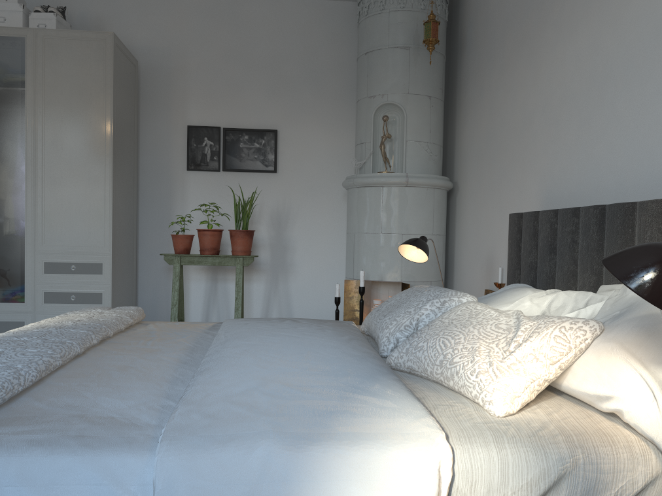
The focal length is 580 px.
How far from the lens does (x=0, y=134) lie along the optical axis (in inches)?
242

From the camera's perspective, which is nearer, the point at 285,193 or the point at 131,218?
the point at 131,218

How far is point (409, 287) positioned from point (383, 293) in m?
0.42

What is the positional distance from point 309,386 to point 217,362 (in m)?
0.31

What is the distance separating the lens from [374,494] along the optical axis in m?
1.01

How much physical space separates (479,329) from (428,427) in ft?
1.46

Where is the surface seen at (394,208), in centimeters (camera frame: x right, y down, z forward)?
(41, -26, 382)

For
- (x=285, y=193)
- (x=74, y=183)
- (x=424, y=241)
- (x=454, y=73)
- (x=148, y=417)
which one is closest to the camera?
(x=148, y=417)

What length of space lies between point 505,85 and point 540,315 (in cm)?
212

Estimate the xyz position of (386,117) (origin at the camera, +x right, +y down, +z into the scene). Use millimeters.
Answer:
(371, -863, 3866)

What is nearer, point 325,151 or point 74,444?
point 74,444

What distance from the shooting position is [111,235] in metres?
3.70

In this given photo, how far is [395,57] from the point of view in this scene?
386cm

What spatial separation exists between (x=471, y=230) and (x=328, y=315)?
1.39 metres

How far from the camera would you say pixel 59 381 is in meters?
1.39

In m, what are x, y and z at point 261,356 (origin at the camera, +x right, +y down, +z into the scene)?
(-0.18, 0.28, 1.50)

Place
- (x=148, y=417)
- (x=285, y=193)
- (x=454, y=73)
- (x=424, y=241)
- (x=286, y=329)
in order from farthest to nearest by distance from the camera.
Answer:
(x=285, y=193), (x=454, y=73), (x=424, y=241), (x=286, y=329), (x=148, y=417)

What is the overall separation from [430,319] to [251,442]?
96 cm

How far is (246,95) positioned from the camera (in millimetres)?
4487

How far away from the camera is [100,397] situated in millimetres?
1292

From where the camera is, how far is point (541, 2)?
2830 millimetres

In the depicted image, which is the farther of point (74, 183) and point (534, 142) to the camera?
point (74, 183)

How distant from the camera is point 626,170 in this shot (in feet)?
6.85
